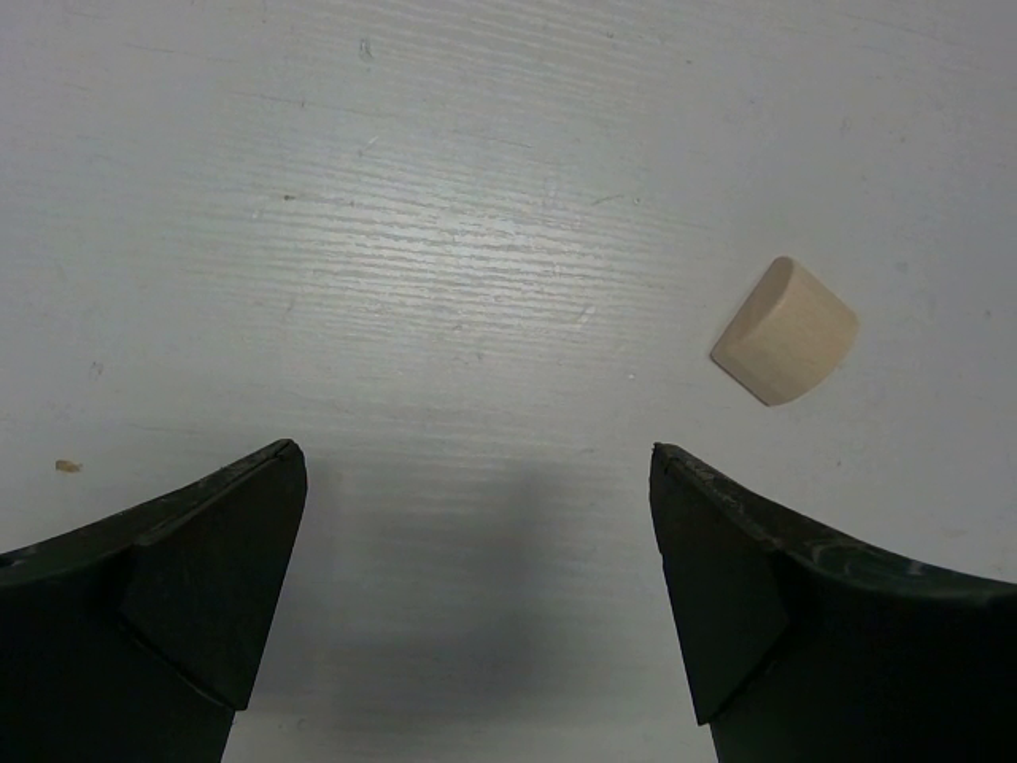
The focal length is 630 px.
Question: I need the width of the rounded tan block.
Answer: 0.035m

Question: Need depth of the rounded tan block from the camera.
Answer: 0.195m

